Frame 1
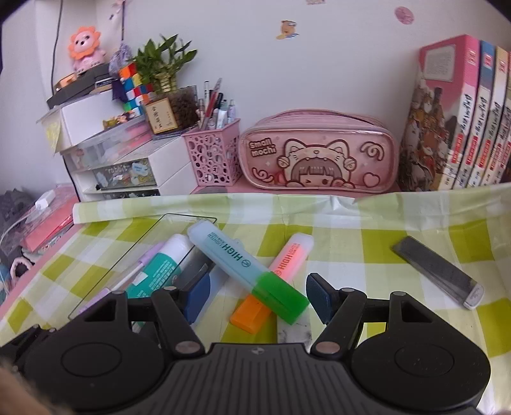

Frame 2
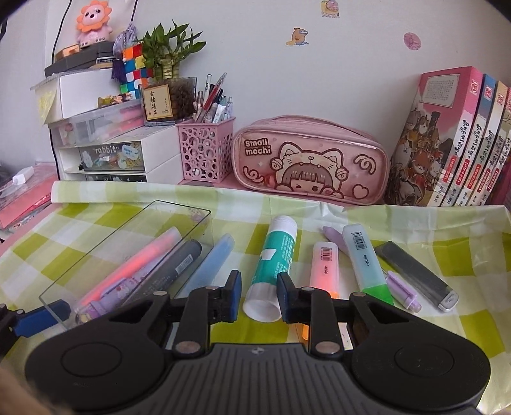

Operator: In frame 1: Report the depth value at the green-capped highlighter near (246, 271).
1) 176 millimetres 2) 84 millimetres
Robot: 1
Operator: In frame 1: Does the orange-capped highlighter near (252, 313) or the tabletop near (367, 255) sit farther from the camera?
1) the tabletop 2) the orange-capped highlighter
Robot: 1
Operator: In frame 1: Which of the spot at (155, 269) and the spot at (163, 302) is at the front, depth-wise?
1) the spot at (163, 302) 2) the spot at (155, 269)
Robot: 1
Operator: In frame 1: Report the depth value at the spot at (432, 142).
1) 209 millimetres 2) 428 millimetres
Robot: 1
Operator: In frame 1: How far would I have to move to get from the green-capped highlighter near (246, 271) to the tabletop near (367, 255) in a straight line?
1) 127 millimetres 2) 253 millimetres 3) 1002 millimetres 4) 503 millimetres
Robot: 1
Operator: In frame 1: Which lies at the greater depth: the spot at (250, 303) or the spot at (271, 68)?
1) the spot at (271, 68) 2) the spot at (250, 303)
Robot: 1
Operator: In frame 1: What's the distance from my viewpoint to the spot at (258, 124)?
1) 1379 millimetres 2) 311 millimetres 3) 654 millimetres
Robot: 2
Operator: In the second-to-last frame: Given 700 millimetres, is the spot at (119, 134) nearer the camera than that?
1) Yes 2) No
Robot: 1
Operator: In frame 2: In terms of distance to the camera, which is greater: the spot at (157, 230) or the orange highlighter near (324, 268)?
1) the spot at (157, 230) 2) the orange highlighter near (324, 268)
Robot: 1
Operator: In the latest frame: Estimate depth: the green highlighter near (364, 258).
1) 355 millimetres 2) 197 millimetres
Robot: 2
